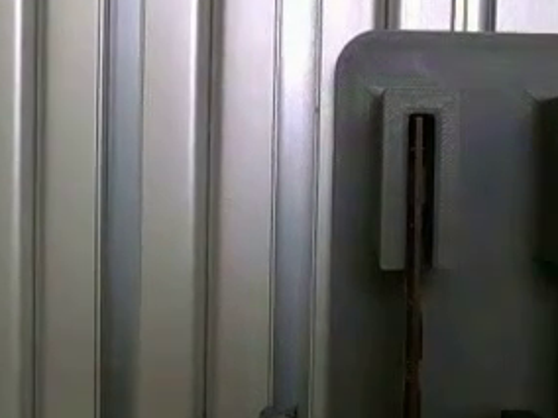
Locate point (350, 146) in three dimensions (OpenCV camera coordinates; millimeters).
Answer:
(16, -14, 169)

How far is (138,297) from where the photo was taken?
0.593 feet

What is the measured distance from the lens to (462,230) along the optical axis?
0.166 metres

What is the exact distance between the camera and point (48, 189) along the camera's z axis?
18.0cm

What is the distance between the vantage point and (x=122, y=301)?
0.181m

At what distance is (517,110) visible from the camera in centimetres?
16.4

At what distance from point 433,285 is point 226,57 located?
0.069 m

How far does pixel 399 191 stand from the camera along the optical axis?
147 mm

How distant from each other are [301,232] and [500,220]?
4.4 cm

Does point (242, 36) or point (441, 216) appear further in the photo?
point (242, 36)

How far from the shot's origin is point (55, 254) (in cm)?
18.1

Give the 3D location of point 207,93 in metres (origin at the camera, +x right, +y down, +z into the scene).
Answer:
(-0.016, -0.026, 0.177)

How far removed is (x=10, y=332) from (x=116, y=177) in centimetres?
4.3

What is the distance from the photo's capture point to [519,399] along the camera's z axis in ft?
0.553

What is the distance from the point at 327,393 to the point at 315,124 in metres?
0.061

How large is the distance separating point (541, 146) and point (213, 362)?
0.289 ft

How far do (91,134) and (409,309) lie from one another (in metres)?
0.081

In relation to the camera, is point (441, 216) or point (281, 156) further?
point (281, 156)

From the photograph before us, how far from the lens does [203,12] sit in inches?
6.93

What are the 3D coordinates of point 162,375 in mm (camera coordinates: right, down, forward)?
(-26, 38, 182)
